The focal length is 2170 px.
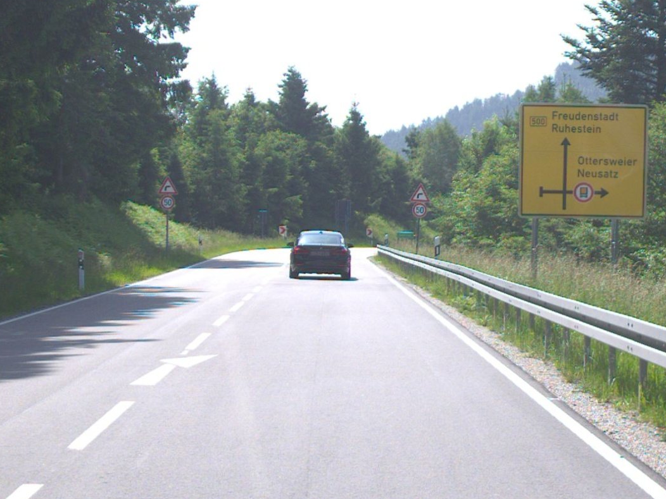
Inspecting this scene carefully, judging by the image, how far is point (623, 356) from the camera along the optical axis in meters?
21.3

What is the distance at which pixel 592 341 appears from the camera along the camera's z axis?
2200 centimetres

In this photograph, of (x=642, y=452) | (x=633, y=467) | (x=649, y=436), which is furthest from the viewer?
(x=649, y=436)

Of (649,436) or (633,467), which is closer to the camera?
(633,467)

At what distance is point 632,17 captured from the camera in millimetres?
73815

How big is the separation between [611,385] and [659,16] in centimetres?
5404

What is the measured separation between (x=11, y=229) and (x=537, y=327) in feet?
91.2

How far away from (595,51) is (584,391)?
54822mm

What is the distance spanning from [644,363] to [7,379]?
6123mm

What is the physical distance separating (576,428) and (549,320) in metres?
11.8

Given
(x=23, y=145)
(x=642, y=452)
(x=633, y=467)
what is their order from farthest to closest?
1. (x=23, y=145)
2. (x=642, y=452)
3. (x=633, y=467)

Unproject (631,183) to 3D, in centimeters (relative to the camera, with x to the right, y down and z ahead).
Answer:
(525, -116, 3812)

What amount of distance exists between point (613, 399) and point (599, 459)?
513cm

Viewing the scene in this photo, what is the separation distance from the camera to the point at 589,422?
55.2 feet

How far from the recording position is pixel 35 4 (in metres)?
46.9

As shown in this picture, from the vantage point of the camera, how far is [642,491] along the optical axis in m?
12.6

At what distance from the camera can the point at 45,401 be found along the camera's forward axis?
18474 mm

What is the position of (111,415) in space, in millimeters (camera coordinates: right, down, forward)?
(-1735, 1292, 17036)

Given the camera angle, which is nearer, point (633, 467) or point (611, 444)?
point (633, 467)

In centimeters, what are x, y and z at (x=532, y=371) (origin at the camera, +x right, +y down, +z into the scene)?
(207, 126, 2248)

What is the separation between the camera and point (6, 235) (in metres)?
53.0

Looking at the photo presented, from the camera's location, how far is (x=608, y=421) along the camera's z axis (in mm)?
17144
